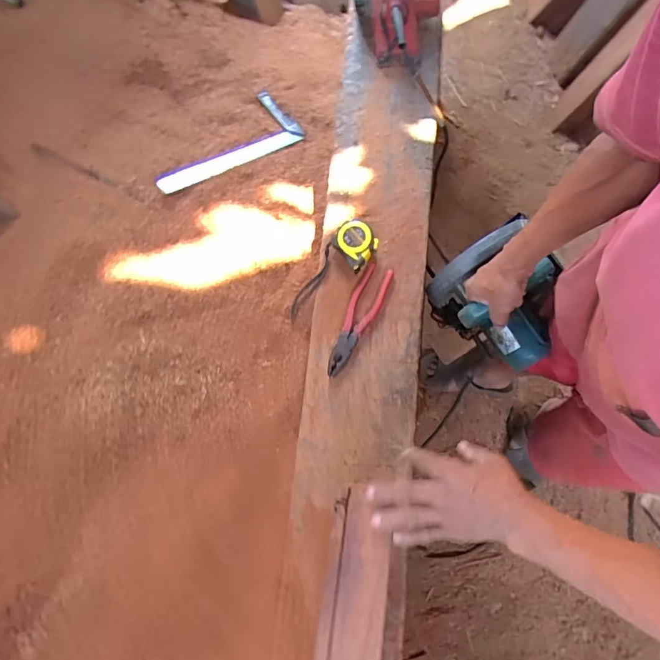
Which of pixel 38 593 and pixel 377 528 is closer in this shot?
pixel 377 528

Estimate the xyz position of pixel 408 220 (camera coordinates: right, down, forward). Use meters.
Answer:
(0.138, -0.183, 0.789)

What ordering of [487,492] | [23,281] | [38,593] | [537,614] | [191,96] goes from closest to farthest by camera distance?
[487,492]
[38,593]
[23,281]
[191,96]
[537,614]

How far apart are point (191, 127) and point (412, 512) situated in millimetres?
759

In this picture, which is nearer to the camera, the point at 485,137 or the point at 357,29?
the point at 357,29

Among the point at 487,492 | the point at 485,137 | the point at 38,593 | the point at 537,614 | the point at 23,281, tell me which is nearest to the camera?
the point at 487,492

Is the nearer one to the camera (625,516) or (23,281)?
(23,281)

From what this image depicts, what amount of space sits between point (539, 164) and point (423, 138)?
0.758 metres

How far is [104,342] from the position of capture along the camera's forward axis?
78.6 cm

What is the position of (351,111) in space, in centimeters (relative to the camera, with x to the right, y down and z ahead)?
(4.6, -38.6, 84.9)

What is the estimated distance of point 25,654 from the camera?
2.251 feet

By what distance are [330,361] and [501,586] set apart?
0.855 meters

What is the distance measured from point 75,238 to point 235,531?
53.0cm

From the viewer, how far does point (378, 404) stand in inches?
28.65

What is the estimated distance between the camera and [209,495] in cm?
75.7

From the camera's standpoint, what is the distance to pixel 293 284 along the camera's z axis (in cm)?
82.2

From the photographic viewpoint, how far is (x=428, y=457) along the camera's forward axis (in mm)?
567

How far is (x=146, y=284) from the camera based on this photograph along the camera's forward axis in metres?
0.800

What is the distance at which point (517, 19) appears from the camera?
1.498m

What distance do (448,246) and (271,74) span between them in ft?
2.247

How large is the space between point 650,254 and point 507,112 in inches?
53.77

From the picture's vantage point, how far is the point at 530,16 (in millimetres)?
1483

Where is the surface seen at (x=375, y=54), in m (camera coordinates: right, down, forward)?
(0.089, -0.489, 0.849)
